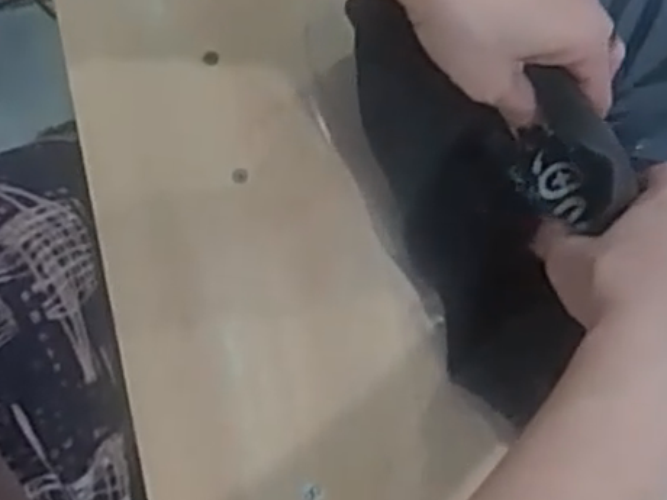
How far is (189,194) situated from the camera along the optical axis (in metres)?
0.48

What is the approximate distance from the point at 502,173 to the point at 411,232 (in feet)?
0.17

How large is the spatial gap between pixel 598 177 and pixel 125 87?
237 millimetres

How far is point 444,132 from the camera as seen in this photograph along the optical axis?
18.02 inches

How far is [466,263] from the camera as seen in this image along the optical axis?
1.485 feet

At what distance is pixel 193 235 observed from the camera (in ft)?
1.54

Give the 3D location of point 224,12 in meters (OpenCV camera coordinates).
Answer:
(-0.056, -0.123, 0.505)

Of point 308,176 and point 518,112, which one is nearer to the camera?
point 518,112

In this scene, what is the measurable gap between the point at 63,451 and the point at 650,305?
0.866 feet

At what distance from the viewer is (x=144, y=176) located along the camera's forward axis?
0.48 m

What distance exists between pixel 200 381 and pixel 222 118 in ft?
0.43

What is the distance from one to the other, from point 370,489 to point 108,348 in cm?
14.1

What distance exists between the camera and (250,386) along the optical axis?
44.8 cm

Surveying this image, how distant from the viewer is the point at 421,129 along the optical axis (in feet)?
1.51

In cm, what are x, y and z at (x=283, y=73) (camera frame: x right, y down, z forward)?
(-2.5, -9.0, 49.5)

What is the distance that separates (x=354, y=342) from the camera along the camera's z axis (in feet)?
1.48

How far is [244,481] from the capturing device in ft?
1.42

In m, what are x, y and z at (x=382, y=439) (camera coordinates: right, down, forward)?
(0.022, 0.085, 0.435)

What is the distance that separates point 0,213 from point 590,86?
28.0 cm
